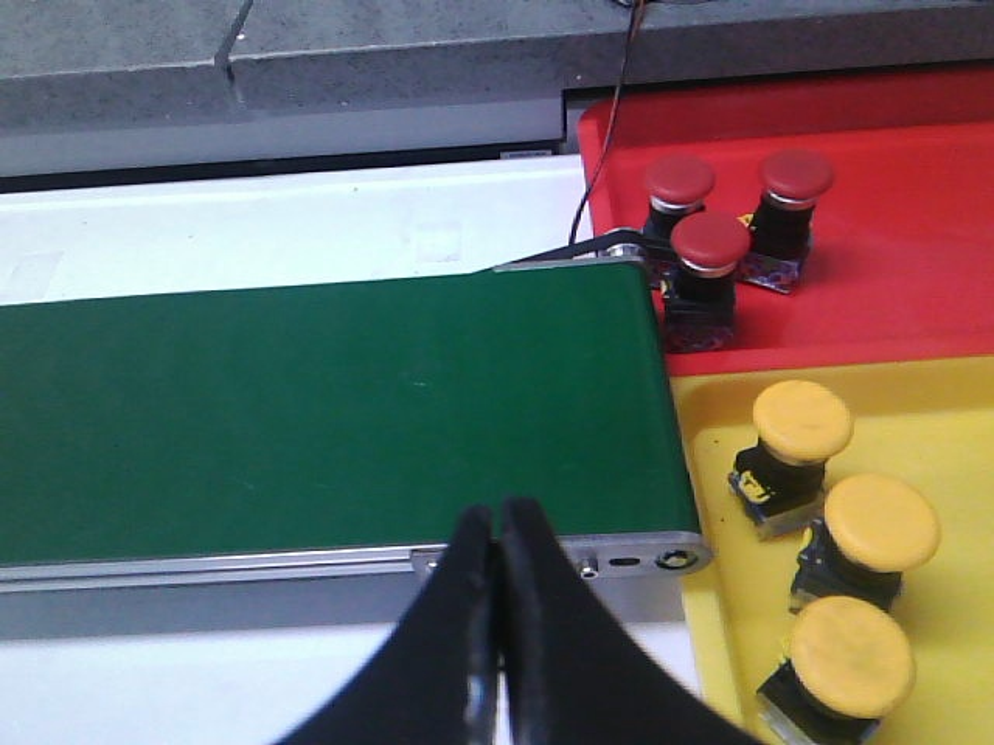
Using only one horizontal arrow key, which one, right or left, walks a crosshair from the red button located at (681, 179) onto the round yellow button located at (850, 651)?
Answer: right
If the round yellow button located at (850, 651) is towed to the right on screen, is it being pulled toward the red button located at (681, 179)?
Answer: no
A shout from the camera bounces off each object. Which of the round yellow button located at (850, 651) or the red button located at (681, 179) sends its echo back quicker?
Answer: the round yellow button
To slide the yellow tray located at (923, 415) toward the centre of the photo, which side of it should I push, right or left?
Answer: right
Turn the image upside down: which of the round yellow button located at (850, 651) or the red button located at (681, 179) would now appear lower?
Answer: the red button
If the camera swivels sideways, in which direction, left or right, is the yellow tray located at (923, 415) lost before it is ever centred?
Answer: left
